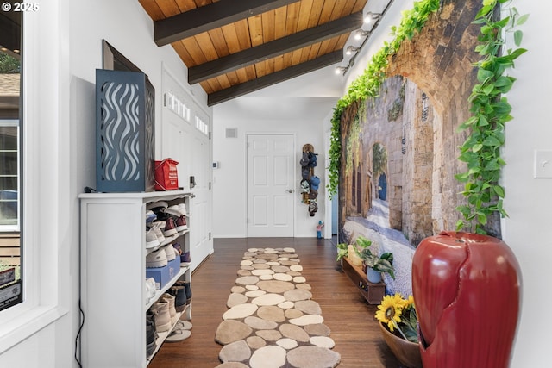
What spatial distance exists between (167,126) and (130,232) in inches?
57.0

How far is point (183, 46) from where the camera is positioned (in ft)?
8.79

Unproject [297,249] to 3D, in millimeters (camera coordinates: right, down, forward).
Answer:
(344, 1026, 4340)

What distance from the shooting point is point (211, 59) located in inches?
120

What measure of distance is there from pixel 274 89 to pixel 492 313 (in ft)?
12.0

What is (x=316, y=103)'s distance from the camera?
434 centimetres

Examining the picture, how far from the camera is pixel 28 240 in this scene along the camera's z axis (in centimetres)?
122

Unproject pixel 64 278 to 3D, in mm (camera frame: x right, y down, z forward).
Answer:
(-977, 438, 1279)

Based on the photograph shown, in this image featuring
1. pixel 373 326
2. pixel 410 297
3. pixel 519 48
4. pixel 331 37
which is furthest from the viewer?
pixel 331 37

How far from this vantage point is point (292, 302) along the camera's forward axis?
2410 millimetres

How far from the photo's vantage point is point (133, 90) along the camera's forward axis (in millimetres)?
1440

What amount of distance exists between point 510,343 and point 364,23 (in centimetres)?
281

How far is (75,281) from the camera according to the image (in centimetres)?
135

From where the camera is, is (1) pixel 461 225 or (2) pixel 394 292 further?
(2) pixel 394 292

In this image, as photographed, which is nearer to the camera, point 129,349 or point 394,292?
point 129,349

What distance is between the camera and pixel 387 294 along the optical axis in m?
2.36

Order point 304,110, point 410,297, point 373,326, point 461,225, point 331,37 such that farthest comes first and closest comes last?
point 304,110 > point 331,37 > point 373,326 > point 410,297 > point 461,225

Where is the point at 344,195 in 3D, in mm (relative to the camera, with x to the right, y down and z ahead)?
(905, 148, 3660)

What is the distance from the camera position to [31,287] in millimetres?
1228

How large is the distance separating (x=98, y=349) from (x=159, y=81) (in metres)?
1.99

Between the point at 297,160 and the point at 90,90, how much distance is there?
4095mm

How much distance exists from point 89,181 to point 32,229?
1.13 ft
